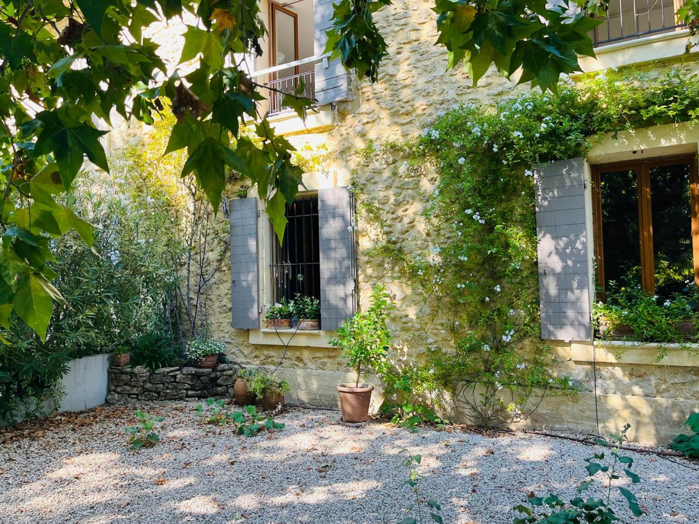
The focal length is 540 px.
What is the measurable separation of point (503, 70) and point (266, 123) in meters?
0.60

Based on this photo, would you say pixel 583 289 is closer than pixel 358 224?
Yes

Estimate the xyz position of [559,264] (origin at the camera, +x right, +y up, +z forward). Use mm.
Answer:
(1829, -23, 4694)

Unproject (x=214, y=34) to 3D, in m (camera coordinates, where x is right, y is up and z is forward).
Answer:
(-0.29, 0.50, 1.19)

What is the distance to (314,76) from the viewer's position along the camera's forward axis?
637 centimetres

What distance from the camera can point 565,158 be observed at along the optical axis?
15.4ft

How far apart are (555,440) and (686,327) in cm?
141

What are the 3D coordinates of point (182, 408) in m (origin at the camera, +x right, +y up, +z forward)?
(-1.88, -1.66, 6.15)

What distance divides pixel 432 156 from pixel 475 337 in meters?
1.85

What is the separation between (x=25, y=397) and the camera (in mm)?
5414

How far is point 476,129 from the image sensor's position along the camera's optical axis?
496cm

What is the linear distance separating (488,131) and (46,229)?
4419 millimetres

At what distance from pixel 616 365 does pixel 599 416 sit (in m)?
0.47

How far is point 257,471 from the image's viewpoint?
4.04 metres

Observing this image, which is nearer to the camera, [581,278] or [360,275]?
[581,278]

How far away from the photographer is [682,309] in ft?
14.2

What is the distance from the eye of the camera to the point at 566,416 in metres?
4.80

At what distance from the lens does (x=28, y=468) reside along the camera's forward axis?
4.31 metres

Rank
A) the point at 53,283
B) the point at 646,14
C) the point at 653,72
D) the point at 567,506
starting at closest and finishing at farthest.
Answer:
the point at 567,506
the point at 653,72
the point at 53,283
the point at 646,14

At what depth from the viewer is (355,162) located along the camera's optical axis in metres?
5.94

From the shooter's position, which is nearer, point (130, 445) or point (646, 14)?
point (130, 445)

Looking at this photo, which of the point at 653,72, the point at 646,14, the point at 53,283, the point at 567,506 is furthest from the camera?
the point at 646,14

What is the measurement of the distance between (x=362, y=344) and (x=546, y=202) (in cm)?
218
